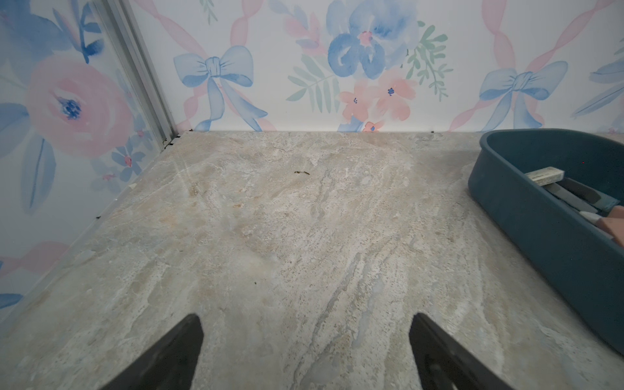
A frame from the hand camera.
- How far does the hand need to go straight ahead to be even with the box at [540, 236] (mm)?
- Approx. 100 millimeters.
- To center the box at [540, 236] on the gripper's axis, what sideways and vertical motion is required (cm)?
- 21 centimeters to the right / 3 centimeters down.
